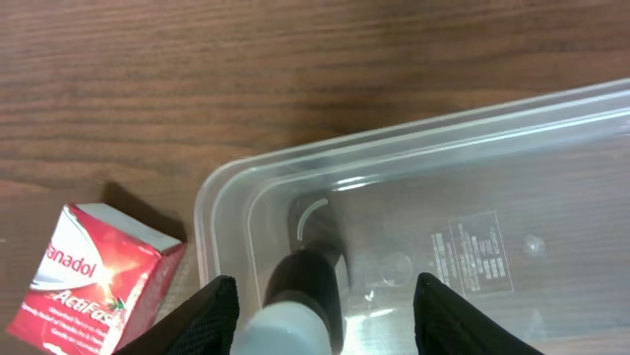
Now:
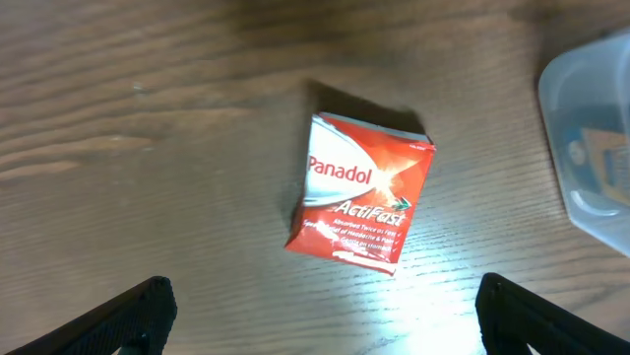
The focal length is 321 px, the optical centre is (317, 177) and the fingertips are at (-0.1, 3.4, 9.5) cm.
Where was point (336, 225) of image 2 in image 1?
[50, 314]
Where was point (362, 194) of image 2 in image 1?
[82, 287]
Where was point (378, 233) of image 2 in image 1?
[89, 330]
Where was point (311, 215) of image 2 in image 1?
[30, 299]
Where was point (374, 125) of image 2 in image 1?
[134, 224]
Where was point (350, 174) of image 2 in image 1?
[76, 264]
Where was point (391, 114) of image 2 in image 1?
[161, 218]
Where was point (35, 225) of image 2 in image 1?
out of view
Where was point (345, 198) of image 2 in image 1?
[65, 287]
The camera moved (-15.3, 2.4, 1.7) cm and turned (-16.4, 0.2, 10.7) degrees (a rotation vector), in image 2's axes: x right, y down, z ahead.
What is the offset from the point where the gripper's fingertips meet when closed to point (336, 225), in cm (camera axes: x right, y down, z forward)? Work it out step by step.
In image 1: (50, 314)
Lens distortion: small
Without the rotation = (50, 314) rotated by (16.4, -0.2, -10.7) degrees = (92, 257)
Shift in x = 92 − 336 = -244 px
Pixels from centre = 92 − 317 = -225 px
Depth = (focal length × move right − pixels from centre × move ahead) ÷ shift = (321 × (-15.3) − (-225) × 1.7) ÷ (-244) = (-4911.3 − (-382.5)) ÷ (-244) = -4528.8 ÷ (-244) = 18.6 cm
Right of the camera = (x − centre x) × depth ÷ focal length = (336 − 317) × 18.6 ÷ 321 = 1.1 cm
Down from the camera = (y − centre y) × depth ÷ focal length = (225 − 177) × 18.6 ÷ 321 = 2.8 cm
Offset = (right, down, depth) − fingertips = (1.1, 2.8, 18.6) − (-0.1, 3.4, 9.5) = (1.2, -0.6, 9.1) cm
Would the fingertips close on that exact spot? no
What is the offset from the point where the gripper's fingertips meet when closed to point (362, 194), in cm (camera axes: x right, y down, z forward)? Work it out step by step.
In image 1: (82, 287)
Lens distortion: small
Without the rotation = (82, 287) rotated by (16.4, -0.2, -10.7) degrees = (111, 230)
Shift in x = 111 − 362 = -251 px
Pixels from centre = 111 − 317 = -206 px
Depth = (focal length × move right − pixels from centre × move ahead) ÷ shift = (321 × (-15.3) − (-206) × 1.7) ÷ (-251) = (-4911.3 − (-350.2)) ÷ (-251) = -4561.1 ÷ (-251) = 18.2 cm
Right of the camera = (x − centre x) × depth ÷ focal length = (362 − 317) × 18.2 ÷ 321 = 2.6 cm
Down from the camera = (y − centre y) × depth ÷ focal length = (194 − 177) × 18.2 ÷ 321 = 1.0 cm
Offset = (right, down, depth) − fingertips = (2.6, 1.0, 18.2) − (-0.1, 3.4, 9.5) = (2.7, -2.4, 8.7) cm
Would the fingertips close on that exact spot? no
